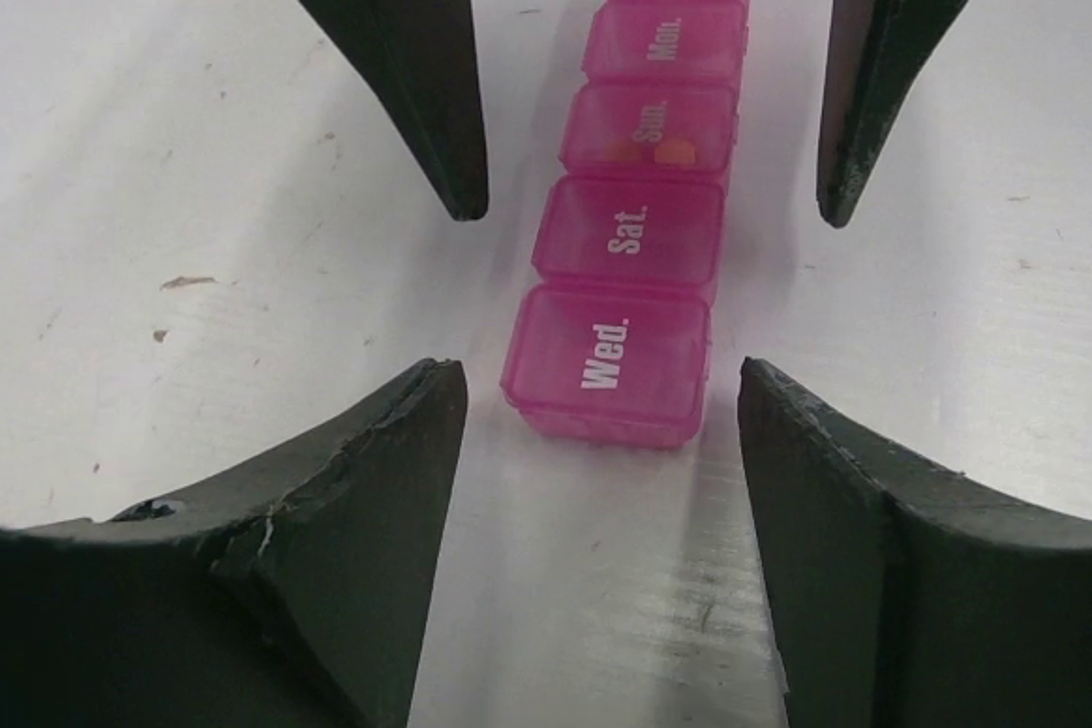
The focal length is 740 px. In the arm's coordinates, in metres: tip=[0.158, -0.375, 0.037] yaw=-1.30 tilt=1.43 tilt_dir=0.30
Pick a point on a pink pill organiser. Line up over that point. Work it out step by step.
Pink pill organiser: at (605, 366)
Going straight down, the gripper lands at: (596, 377)
Gap right in the image ~ 0.003 m
Gap up in the image ~ 0.000 m
Image right, in the arm's axes = (cos(yaw), sin(yaw)) = (cos(-1.30), sin(-1.30)) = (0.267, -0.964)
Image up, in the arm's axes = (-sin(yaw), cos(yaw)) = (0.964, 0.267)
Move = gap right * image right + gap up * image up = 0.003 * (0.267, -0.964) + 0.000 * (0.964, 0.267) = (0.001, -0.003) m
Goal = tip + move = (0.158, -0.375) + (0.001, -0.003) = (0.159, -0.378) m
Length of the move = sqrt(0.001**2 + (-0.003)**2) = 0.003 m
Lined up to begin with (within 0.02 m)? 0.003 < 0.02, so yes
